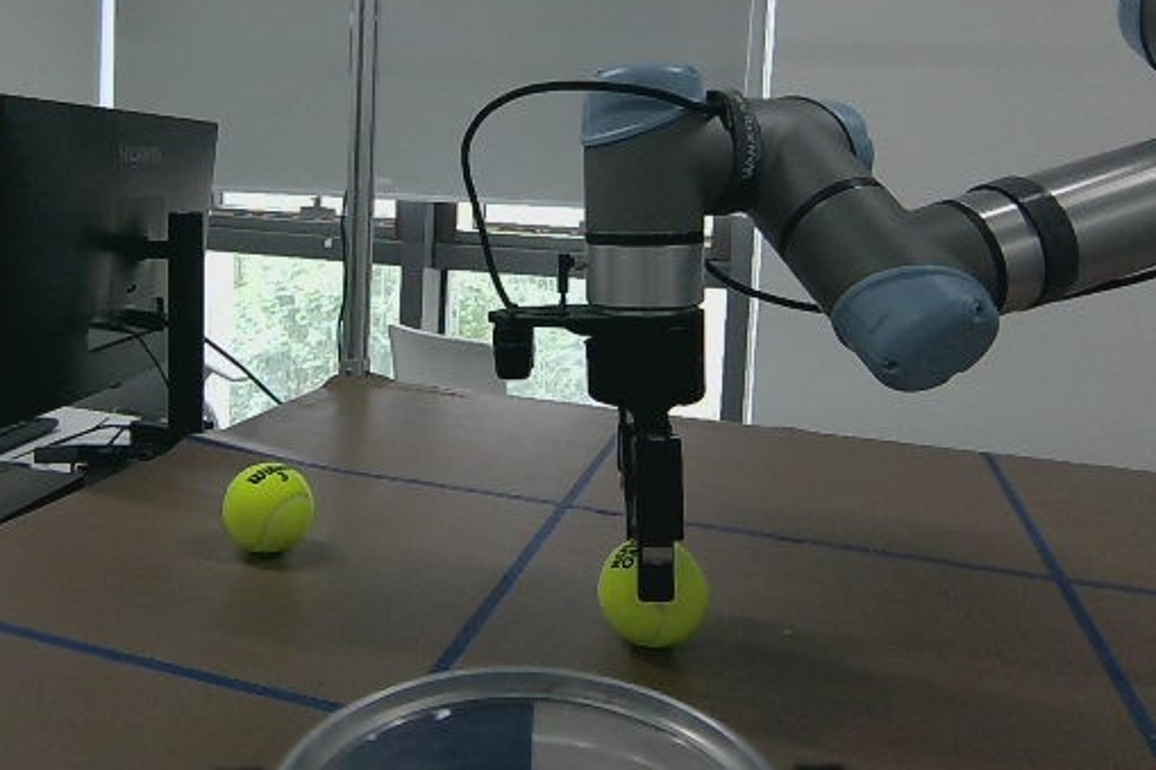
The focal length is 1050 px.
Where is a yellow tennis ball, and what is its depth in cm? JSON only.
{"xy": [266, 509], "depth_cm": 78.0}
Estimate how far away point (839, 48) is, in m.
2.248
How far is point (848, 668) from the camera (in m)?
0.658
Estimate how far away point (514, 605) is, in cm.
73.0
